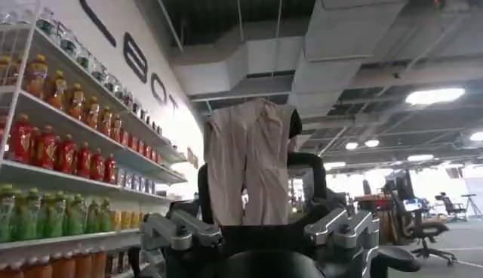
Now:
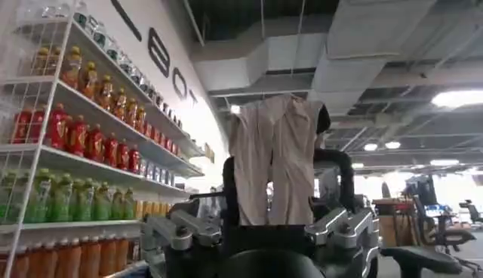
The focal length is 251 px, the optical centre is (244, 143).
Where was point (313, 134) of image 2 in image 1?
[286, 139]
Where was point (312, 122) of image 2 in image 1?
[285, 127]
